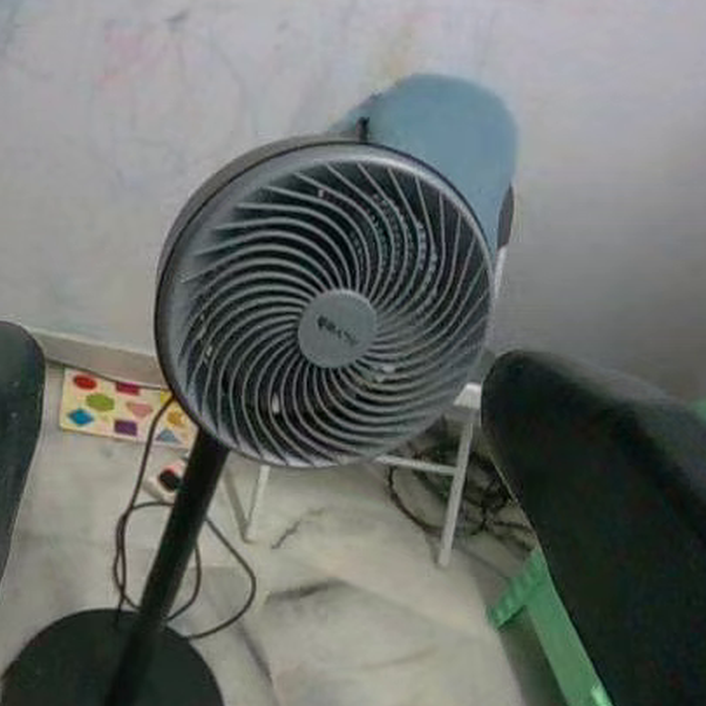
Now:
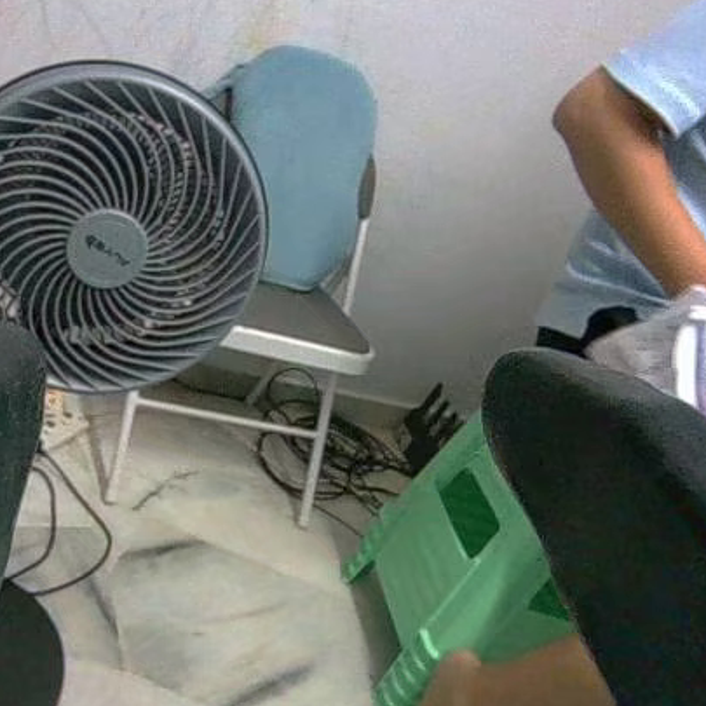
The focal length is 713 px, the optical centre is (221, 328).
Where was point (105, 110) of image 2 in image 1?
[343, 192]
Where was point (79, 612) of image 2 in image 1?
[232, 657]
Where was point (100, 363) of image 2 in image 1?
[318, 440]
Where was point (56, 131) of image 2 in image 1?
[293, 215]
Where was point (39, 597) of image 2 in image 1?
[192, 641]
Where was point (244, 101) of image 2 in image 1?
[382, 134]
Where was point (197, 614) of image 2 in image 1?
[350, 661]
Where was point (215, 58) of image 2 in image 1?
[347, 90]
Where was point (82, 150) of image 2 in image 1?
[316, 232]
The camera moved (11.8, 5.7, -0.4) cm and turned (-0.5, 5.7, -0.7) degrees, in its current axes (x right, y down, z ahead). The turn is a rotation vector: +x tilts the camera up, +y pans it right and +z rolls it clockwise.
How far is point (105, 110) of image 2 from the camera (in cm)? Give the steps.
Same point in image 1: (343, 192)
Lens distortion: small
With the camera's turn undone = (343, 192) rotated by (0.5, -5.7, 0.7) degrees = (273, 188)
Shift in x = 273 - 105 = 168 px
Pixels from centre = 273 - 221 = 52 px
Depth = (focal length * move right - pixels from centre * move ahead) / shift = (713 * 11.8 - 52 * (-0.4)) / 168 = (8413.4 - (-20.8)) / 168 = 8434.2 / 168 = 50.2 cm
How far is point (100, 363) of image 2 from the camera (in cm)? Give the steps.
Same point in image 1: (318, 440)
Lens distortion: small
With the camera's turn undone = (318, 440) rotated by (0.5, -5.7, 0.7) degrees = (245, 433)
Shift in x = 245 - 100 = 145 px
Pixels from centre = 245 - 221 = 24 px
Depth = (focal length * move right - pixels from centre * move ahead) / shift = (713 * 11.8 - 24 * (-0.4)) / 145 = (8413.4 - (-9.6)) / 145 = 8423 / 145 = 58.1 cm
